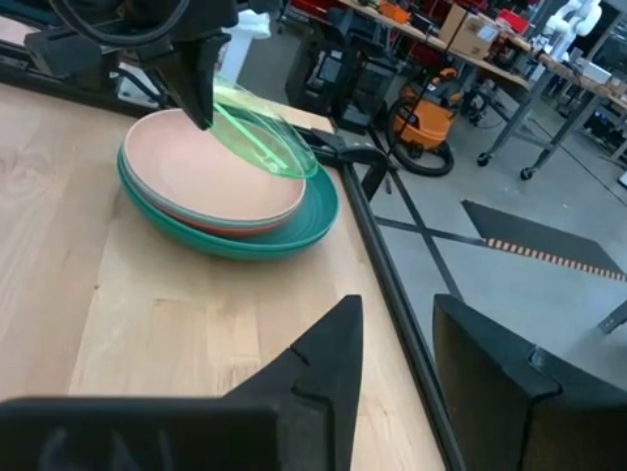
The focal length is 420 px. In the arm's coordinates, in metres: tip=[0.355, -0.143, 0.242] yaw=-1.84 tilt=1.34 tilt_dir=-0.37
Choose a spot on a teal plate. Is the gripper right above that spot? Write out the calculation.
Teal plate: pixel (288, 229)
Where the gripper would land: below the picture
Gap right in the picture ≈ -0.003 m
Gap up in the picture ≈ 0.319 m
Picture right, in the arm's axes = (cos(yaw), sin(yaw)) = (cos(-1.84), sin(-1.84)) = (-0.266, -0.964)
Picture up, in the arm's axes = (-sin(yaw), cos(yaw)) = (0.964, -0.266)
Move = gap right * picture right + gap up * picture up = -0.003 * (-0.266, -0.964) + 0.319 * (0.964, -0.266) = (0.308, -0.082) m
Target = tip + move = (0.355, -0.143) + (0.308, -0.082) = (0.663, -0.225) m
Distance to move = sqrt(0.308^2 + (-0.082)^2) = 0.319 m
Lined up (within 0.02 m)? 0.319 >= 0.02, so no
